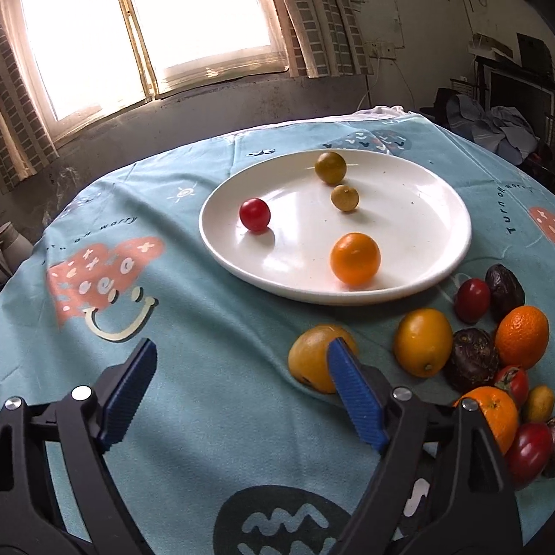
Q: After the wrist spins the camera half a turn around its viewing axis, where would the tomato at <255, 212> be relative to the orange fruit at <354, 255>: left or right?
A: Right.
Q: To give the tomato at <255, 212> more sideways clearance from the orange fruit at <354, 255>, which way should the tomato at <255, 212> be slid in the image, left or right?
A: Left.
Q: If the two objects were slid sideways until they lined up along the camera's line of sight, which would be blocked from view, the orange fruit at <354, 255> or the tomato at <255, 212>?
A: The tomato.
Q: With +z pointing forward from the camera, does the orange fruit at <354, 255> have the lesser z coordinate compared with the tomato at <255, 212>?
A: Yes.
